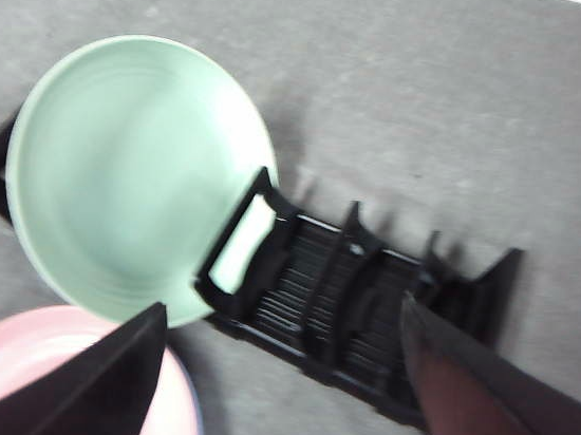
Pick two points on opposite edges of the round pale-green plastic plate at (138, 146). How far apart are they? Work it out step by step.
Real size ≈ 19.2 cm
Edges: (70, 301), (194, 51)
Size in pixels = √((194 − 70)² + (301 − 51)²) = 279 px
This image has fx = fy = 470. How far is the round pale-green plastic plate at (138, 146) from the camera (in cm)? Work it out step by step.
Distance = focal length × real size ÷ size in pixels = 470 × 19.2 ÷ 279 = 32.3 cm
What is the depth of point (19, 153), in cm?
27.5
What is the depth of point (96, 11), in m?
0.596
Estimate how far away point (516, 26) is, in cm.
52.4
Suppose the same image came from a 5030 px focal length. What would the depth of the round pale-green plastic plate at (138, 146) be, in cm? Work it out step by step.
Distance = focal length × real size ÷ size in pixels = 5030 × 19.2 ÷ 279 = 346.2 cm
